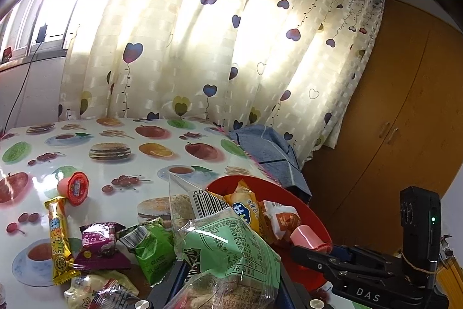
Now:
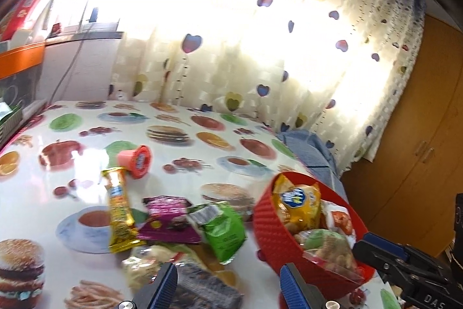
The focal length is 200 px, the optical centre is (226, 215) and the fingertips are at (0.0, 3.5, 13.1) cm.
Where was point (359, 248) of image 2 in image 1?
[295, 252]
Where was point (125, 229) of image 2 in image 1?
[63, 261]
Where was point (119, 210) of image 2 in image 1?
[57, 243]
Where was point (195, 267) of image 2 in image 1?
[123, 294]
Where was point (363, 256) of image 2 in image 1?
[301, 259]
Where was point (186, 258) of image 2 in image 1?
[116, 285]
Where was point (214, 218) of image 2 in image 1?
[143, 239]
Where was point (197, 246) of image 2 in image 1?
[129, 271]
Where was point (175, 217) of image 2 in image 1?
[104, 245]
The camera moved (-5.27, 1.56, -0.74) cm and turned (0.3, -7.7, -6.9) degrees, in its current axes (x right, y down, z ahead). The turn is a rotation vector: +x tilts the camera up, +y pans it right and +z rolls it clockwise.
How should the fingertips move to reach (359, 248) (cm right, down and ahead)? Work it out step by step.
Same point in image 1: (295, 252)
Lens distortion: too large to triangulate
Depth: about 15.3 cm
Right of the camera: about 12.3 cm
Down from the camera: about 3.0 cm
Offset = (right, down, depth) - fingertips = (12.3, 3.0, 15.3) - (0.0, 3.5, 13.1) = (12.3, -0.5, 2.2) cm
Is that point where the fingertips would close? no
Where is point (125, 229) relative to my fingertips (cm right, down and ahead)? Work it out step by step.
Same point in image 1: (63, 261)
Lens distortion: too large to triangulate
Depth: about 18.0 cm
Right of the camera: about -10.0 cm
Down from the camera: about 1.3 cm
Offset = (right, down, depth) - fingertips = (-10.0, 1.3, 18.0) - (0.0, 3.5, 13.1) = (-10.0, -2.2, 4.9) cm
Is that point where the fingertips would close? no
